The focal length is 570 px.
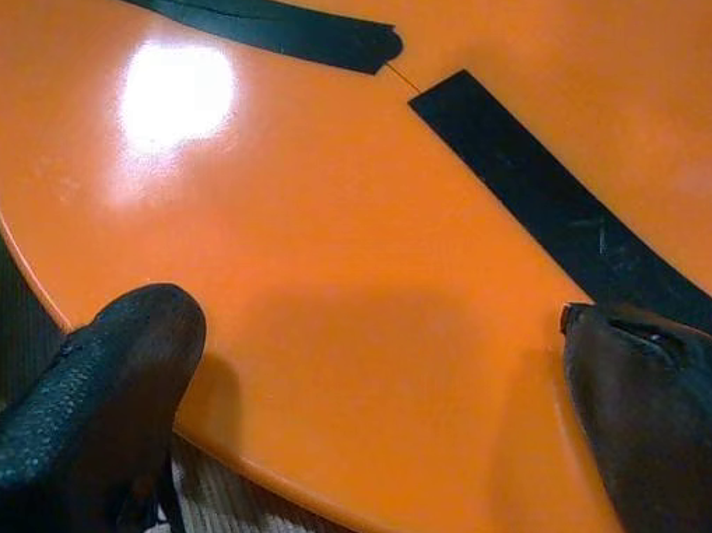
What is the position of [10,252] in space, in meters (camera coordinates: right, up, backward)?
(-0.074, 0.003, -0.119)

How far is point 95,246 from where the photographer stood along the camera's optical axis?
121 mm

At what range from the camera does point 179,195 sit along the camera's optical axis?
0.130 metres

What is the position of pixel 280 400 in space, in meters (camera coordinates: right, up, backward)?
(-0.014, -0.025, -0.105)

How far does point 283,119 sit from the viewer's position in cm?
14.4

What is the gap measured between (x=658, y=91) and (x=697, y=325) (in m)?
0.067

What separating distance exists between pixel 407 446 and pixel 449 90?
94mm

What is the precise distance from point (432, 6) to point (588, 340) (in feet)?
0.380

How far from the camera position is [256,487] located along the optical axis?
0.340 feet

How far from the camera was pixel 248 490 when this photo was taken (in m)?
0.104

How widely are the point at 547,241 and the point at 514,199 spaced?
0.013 m

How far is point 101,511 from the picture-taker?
0.218 ft

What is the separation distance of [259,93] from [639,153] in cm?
9.5

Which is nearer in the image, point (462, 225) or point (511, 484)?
point (511, 484)

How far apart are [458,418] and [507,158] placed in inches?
2.57

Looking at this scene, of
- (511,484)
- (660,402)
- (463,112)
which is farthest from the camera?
(463,112)

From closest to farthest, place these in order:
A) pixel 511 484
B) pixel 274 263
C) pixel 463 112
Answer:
1. pixel 511 484
2. pixel 274 263
3. pixel 463 112

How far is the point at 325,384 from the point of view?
0.107 meters

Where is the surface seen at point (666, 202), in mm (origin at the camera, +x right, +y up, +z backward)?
(70, 14, -130)

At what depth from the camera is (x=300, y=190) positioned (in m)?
0.132

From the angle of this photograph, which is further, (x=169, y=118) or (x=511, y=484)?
(x=169, y=118)

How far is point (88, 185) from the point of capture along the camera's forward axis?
129mm

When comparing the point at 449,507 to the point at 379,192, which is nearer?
the point at 449,507
